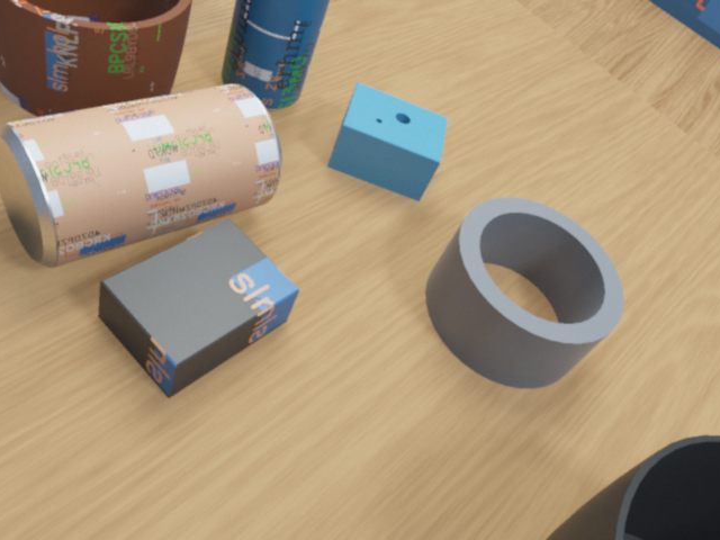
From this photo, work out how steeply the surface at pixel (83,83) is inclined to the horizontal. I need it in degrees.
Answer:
86°
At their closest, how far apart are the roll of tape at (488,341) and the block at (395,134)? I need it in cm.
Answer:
4cm
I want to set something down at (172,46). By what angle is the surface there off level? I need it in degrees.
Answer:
87°
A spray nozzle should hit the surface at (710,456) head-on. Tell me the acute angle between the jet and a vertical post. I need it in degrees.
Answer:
89°
